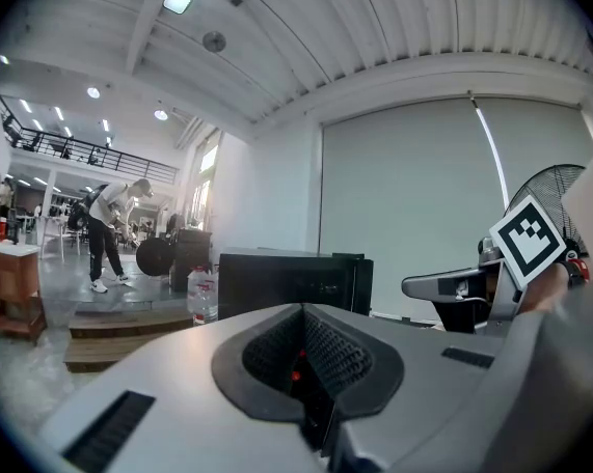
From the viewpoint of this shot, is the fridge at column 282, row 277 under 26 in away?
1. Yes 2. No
1
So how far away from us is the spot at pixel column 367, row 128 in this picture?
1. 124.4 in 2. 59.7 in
2
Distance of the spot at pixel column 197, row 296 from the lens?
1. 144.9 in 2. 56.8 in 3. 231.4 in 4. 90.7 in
2
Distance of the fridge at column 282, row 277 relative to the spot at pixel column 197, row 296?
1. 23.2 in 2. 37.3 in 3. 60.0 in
3
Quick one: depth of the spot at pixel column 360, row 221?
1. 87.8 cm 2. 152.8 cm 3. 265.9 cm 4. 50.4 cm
2
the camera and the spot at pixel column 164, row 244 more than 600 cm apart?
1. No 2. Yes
1
